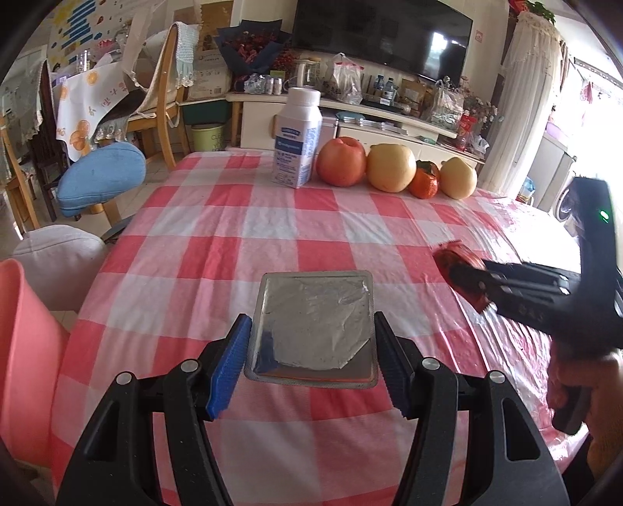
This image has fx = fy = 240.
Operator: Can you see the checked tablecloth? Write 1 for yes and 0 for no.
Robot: 1
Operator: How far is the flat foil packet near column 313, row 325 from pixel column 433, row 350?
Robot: Close to 4.9 inches.
